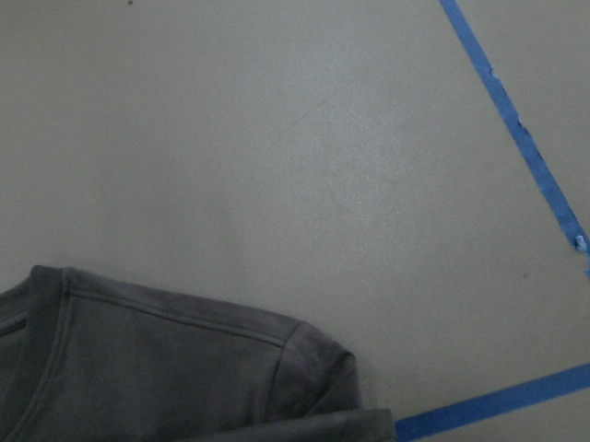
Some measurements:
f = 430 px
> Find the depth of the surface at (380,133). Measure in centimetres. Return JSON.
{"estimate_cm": 26.1}
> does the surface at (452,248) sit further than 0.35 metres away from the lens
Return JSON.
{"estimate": false}
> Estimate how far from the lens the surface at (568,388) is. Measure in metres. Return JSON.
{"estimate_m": 0.201}
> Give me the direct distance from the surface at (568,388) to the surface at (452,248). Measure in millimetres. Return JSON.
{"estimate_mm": 84}
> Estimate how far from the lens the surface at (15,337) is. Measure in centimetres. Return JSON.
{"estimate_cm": 23.6}
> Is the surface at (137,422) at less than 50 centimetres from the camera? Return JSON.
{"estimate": true}
